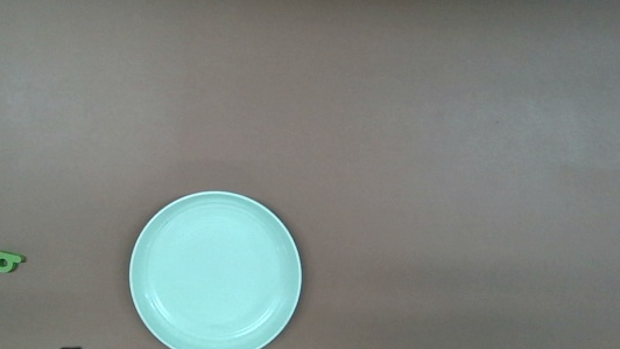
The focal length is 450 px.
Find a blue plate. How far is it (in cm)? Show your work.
Pixel: (215, 262)
Opposite edges: (129, 276), (301, 276)
Apparent span = 301 - 129 = 172 px
Physical span ≈ 19.9 cm
Distance from the camera = focal length × physical span / apparent span = 450 × 19.9 / 172 = 52.1 cm
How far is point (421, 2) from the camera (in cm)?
52.8
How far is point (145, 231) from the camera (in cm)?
51.8
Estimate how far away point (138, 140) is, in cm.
53.9
